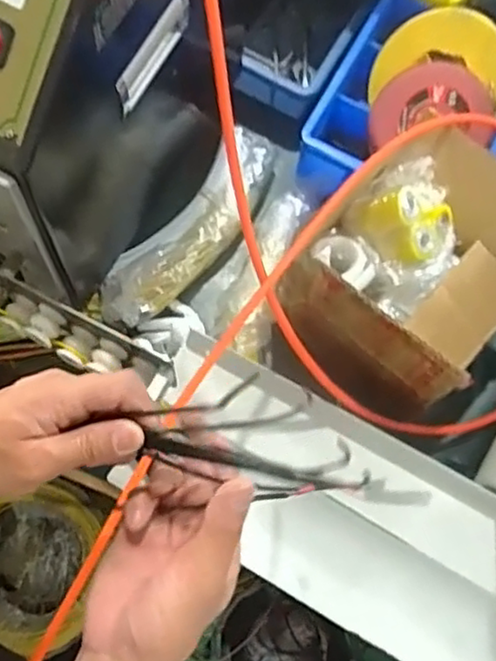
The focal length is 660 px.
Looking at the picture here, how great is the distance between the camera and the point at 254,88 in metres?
0.849

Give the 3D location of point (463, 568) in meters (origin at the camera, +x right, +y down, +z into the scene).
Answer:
(0.206, 0.231, 0.634)

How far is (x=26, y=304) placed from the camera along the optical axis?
23.83 inches

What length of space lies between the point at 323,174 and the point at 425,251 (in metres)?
0.186

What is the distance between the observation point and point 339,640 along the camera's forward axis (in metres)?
1.241

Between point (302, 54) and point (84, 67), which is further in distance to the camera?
point (302, 54)

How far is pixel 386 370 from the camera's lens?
0.669 m

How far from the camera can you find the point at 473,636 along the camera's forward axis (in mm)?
628

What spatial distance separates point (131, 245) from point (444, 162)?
1.086 ft

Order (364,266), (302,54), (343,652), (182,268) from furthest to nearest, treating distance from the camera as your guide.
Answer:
(343,652), (302,54), (182,268), (364,266)

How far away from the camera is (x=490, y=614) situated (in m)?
0.629

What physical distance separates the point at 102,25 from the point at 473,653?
624 millimetres

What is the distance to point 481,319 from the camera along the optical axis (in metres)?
0.669

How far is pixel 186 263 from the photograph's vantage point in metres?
0.749

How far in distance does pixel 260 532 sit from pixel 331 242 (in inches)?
11.51

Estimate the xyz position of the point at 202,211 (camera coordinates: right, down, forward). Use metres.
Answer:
(-0.054, -0.130, 0.779)

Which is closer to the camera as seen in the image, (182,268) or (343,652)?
(182,268)

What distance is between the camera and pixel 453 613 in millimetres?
633

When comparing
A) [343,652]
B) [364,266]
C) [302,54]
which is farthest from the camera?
[343,652]

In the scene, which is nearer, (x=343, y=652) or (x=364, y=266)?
(x=364, y=266)

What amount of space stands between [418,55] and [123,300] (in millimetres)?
437

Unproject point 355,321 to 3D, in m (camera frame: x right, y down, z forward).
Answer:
(0.097, -0.004, 0.635)

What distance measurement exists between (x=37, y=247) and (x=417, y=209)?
34.4 centimetres
